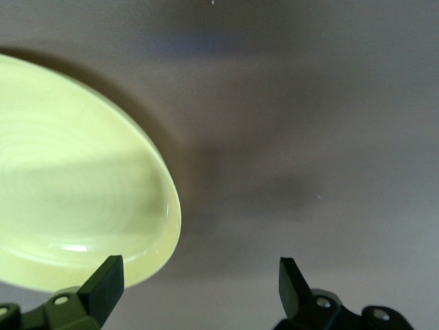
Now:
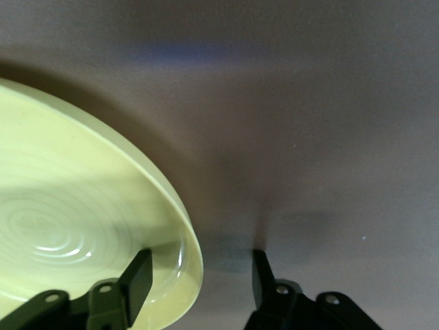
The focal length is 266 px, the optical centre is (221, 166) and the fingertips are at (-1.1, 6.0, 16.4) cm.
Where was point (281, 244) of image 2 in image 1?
[256, 204]
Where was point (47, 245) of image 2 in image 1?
[55, 207]
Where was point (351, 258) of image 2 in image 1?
[312, 215]
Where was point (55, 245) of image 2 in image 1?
[62, 208]
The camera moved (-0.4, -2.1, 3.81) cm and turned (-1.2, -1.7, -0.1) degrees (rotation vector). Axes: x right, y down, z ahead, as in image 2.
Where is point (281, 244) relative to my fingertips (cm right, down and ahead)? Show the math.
Match in image 1: (256, 204)
Lens distortion: small
Corrected for the turn = (256, 204) rotated by (1.2, 1.7, 0.1) degrees = (264, 199)
Disparity in y = 199 - 244 = -45 px
Pixels from centre = 199 - 166 = 33 px
Depth = (focal length * move down - pixels from centre * move ahead) / disparity = (266 * (-2.1) - 33 * 3.81) / (-45) = (-558.6 - 125.73) / (-45) = -684.33 / (-45) = 15.2 cm
Right of the camera = (x - centre x) * depth / focal length = (281 - 221) * 15.2 / 266 = 3.4 cm
Down from the camera = (y - centre y) * depth / focal length = (244 - 166) * 15.2 / 266 = 4.5 cm
Offset = (right, down, depth) - fingertips = (3.4, 4.5, 15.2) - (-1.1, 6.0, 16.4) = (4.5, -1.5, -1.2) cm
Is that point where the fingertips would close? maybe
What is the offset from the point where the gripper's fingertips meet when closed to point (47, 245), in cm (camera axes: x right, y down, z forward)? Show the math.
Match in image 1: (55, 207)
Lens distortion: small
Corrected for the turn = (55, 207) rotated by (1.2, 1.7, 0.1) degrees = (66, 200)
Disparity in y = 200 - 245 = -45 px
Pixels from centre = 200 - 166 = 34 px
Depth = (focal length * move down - pixels from centre * move ahead) / disparity = (266 * (-2.1) - 34 * 3.81) / (-45) = (-558.6 - 129.54) / (-45) = -688.14 / (-45) = 15.3 cm
Right of the camera = (x - centre x) * depth / focal length = (47 - 221) * 15.3 / 266 = -10.0 cm
Down from the camera = (y - centre y) * depth / focal length = (245 - 166) * 15.3 / 266 = 4.5 cm
Offset = (right, down, depth) - fingertips = (-10.0, 4.5, 15.3) - (-1.1, 6.0, 16.4) = (-8.9, -1.5, -1.1) cm
Is that point where the fingertips would close? no
